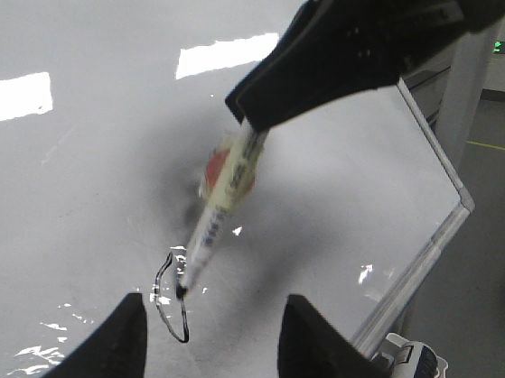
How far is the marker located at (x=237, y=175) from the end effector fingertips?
about 11.9 cm
